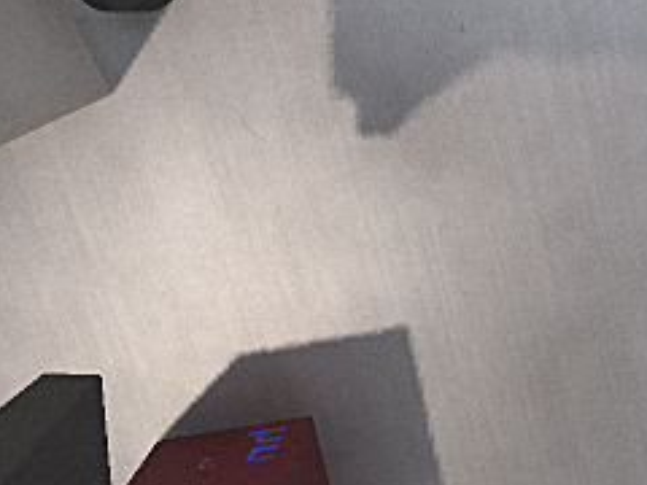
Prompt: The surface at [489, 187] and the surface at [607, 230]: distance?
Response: 31 mm.

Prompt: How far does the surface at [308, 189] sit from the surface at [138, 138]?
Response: 43 mm.

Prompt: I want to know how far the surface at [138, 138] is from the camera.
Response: 200 mm.

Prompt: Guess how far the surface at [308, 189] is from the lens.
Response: 196 mm.

